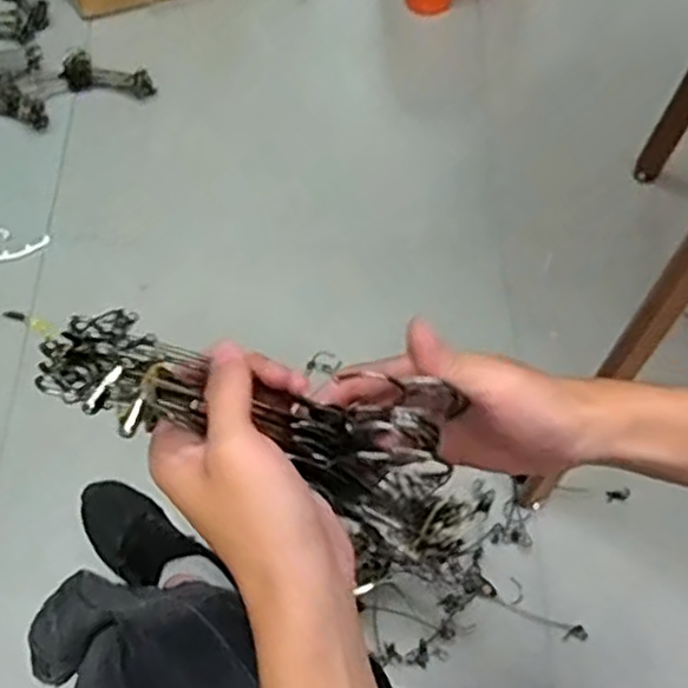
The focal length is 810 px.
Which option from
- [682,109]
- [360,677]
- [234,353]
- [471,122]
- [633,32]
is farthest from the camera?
[633,32]

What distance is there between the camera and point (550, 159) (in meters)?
1.458

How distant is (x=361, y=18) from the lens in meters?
1.707

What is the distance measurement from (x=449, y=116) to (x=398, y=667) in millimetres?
997

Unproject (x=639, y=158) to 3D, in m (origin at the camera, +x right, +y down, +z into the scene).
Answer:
(0.468, -0.287, 1.399)

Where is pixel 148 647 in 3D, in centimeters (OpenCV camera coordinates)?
(-9.4, 14.6, 36.6)

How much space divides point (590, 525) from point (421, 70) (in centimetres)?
94.4

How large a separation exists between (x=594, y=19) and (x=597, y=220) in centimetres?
56.2

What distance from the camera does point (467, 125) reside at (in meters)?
1.523

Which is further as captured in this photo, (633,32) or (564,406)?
(633,32)

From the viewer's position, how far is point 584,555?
1.053m

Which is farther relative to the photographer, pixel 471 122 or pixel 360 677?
pixel 471 122

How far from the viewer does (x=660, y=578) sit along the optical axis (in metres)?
1.029

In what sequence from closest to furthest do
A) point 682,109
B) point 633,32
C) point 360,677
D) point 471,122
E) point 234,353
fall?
point 360,677, point 234,353, point 682,109, point 471,122, point 633,32

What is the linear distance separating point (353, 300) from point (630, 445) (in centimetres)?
92.0

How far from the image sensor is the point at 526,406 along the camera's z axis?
0.395 metres

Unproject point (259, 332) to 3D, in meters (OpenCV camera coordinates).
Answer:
(-0.135, -0.013, 1.269)

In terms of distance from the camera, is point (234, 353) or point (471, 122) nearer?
point (234, 353)

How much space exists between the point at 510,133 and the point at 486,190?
0.320ft

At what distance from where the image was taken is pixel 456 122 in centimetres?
154.0

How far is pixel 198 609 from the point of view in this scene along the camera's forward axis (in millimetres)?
397

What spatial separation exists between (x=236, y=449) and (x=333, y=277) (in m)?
1.017

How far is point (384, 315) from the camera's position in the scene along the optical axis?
1314 millimetres
